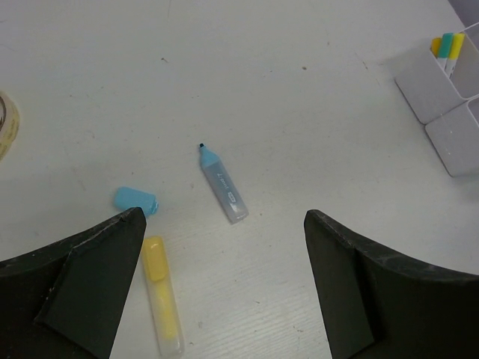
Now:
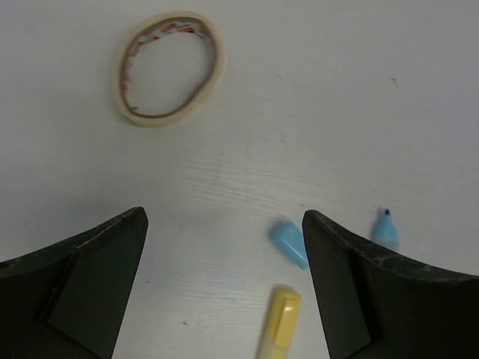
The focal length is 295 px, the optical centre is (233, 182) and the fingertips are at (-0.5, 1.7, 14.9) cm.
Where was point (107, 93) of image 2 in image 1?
out of view
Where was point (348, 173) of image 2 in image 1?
[159, 134]
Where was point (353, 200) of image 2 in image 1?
[172, 150]
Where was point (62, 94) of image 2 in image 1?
out of view
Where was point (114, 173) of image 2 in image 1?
out of view
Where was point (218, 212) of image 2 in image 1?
[64, 205]
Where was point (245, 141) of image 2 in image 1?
[62, 149]
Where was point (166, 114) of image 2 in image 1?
out of view
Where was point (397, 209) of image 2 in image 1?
[208, 138]
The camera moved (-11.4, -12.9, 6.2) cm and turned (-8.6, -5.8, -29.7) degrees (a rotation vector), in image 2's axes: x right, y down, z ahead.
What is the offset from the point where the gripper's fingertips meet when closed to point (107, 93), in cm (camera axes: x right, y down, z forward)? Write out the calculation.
Same point in image 1: out of view, so can't triangulate
Estimated depth ≈ 23.9 cm
Right of the camera ≈ -10.4 cm
Down from the camera ≈ -7.3 cm
Offset = (right, down, depth) − fingertips = (-10.4, -7.3, 23.9) − (-0.5, 1.7, 14.9) = (-9.9, -9.0, 9.0) cm
Between the fingers? no
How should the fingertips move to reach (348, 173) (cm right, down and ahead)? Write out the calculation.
Same point in image 1: (159, 134)
Lens distortion: small
With the camera's turn undone = (159, 134) rotated by (8.6, 5.8, 29.7) degrees = (232, 66)
Disparity in x = 232 − 348 = -116 px
Pixels from centre = 232 − 233 = -1 px
Depth = (focal length × move right − pixels from centre × move ahead) ÷ disparity = (295 × (-11.4) − (-1) × 6.2) ÷ (-116) = (-3363 − (-6.2)) ÷ (-116) = -3356.8 ÷ (-116) = 28.9 cm
Right of the camera = (x − centre x) × depth ÷ focal length = (348 − 233) × 28.9 ÷ 295 = 11.3 cm
Down from the camera = (y − centre y) × depth ÷ focal length = (173 − 182) × 28.9 ÷ 295 = -0.9 cm
Offset = (right, down, depth) − fingertips = (11.3, -0.9, 28.9) − (-0.5, 1.7, 14.9) = (11.8, -2.6, 14.0) cm
Between the fingers? no
